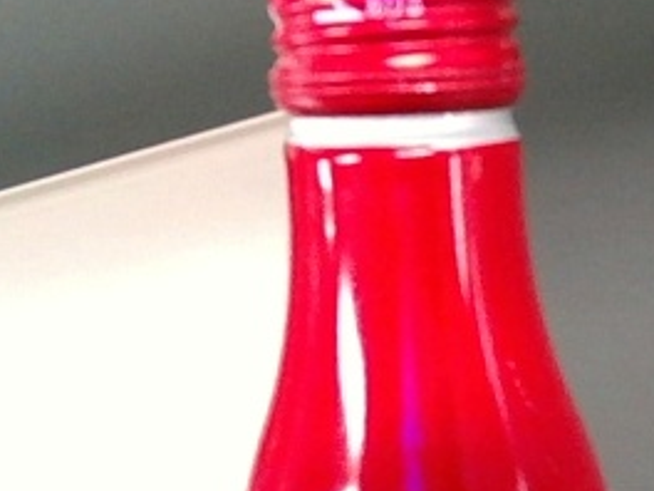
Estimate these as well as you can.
What is the distance between the point at (291, 172) and the bottle located at (424, 457), measured point to point?
A: 0.019 m
B: 0.035 m
C: 0.006 m
D: 0.011 m
B
What is the distance between the point at (55, 142) and the point at (476, 90), measured point to point?
A: 0.118 m
B: 0.465 m
C: 0.235 m
B
What is the distance between the point at (518, 440) and the point at (496, 432), measured point to point?
0.003 m
